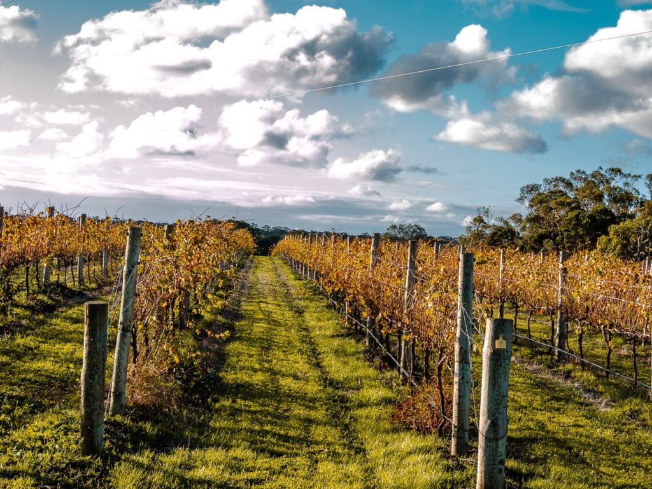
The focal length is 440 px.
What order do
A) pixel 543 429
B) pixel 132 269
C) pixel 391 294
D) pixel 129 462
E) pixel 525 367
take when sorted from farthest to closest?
pixel 525 367, pixel 391 294, pixel 543 429, pixel 132 269, pixel 129 462

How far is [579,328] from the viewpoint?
9.87 meters

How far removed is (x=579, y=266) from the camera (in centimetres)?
1111

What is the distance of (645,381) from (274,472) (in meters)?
8.56

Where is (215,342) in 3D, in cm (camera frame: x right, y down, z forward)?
(-230, 205, 925)

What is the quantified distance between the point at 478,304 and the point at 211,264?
4.70 m

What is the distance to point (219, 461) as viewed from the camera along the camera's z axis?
456 cm

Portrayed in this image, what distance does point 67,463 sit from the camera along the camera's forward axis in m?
4.05

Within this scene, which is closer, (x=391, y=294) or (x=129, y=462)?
(x=129, y=462)

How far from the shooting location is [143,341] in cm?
717

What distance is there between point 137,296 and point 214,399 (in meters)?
1.80

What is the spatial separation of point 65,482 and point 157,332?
10.6 feet

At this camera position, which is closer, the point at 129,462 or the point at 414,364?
the point at 129,462

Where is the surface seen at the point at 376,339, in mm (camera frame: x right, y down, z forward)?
(1004, 1882, 8797)

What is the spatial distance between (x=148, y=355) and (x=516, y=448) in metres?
5.03

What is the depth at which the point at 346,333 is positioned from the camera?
11.0 m

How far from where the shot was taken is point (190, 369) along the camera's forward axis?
6.77 metres

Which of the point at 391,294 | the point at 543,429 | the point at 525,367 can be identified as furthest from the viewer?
the point at 525,367

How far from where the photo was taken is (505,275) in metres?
13.4

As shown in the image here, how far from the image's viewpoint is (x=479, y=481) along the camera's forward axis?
3207mm

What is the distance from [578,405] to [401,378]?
3.01 meters

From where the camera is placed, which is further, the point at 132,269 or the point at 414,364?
the point at 414,364

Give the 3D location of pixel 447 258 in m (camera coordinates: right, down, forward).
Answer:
(2.56, 0.30, 9.35)
